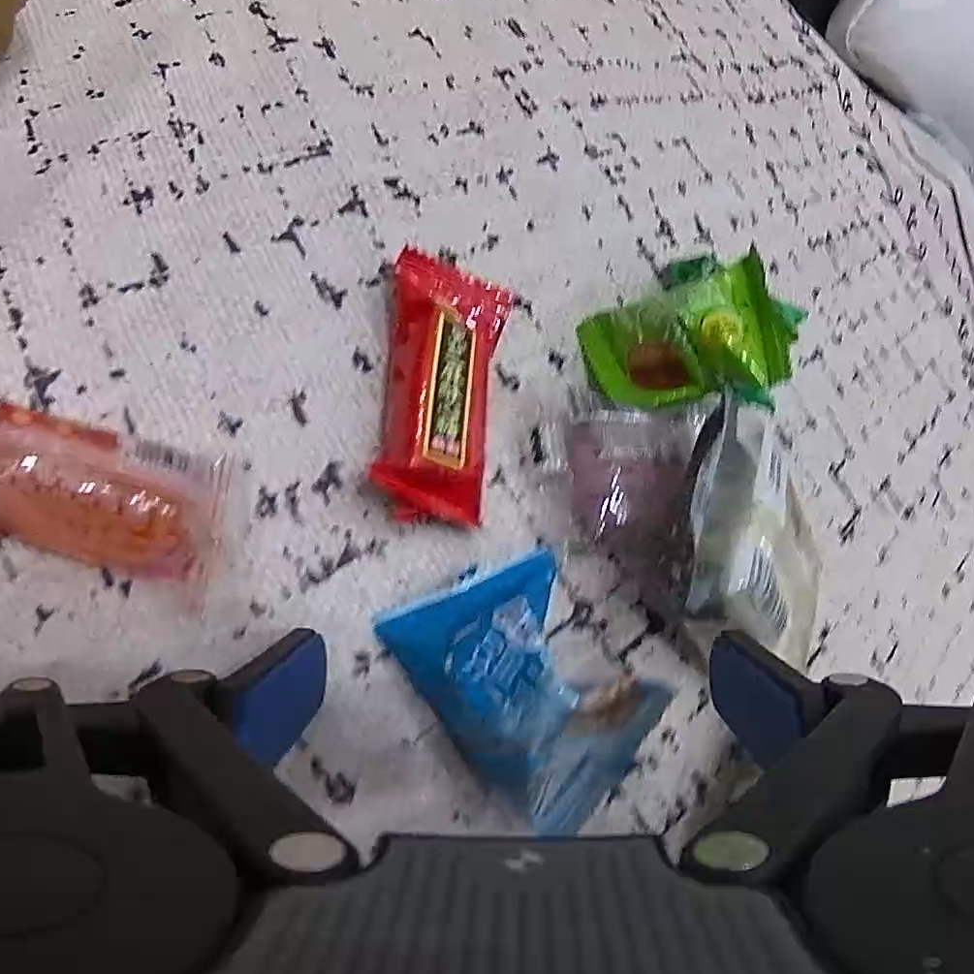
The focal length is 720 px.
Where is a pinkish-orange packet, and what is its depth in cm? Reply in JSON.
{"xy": [91, 501], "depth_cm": 12.0}
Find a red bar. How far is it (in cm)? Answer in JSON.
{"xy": [440, 395], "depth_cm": 17.1}
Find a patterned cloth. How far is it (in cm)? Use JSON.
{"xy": [354, 65], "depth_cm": 20.2}
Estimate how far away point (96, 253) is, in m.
0.148
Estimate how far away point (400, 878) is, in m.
0.057
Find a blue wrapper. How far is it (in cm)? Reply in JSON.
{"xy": [527, 684], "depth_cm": 14.9}
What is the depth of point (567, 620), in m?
0.188
